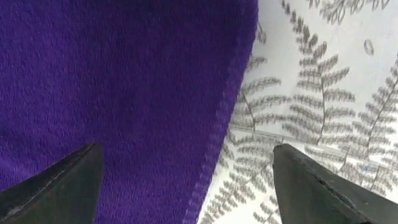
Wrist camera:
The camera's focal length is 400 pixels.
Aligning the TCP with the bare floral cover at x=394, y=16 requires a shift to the right.
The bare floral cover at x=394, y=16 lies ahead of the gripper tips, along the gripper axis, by 0.03m.
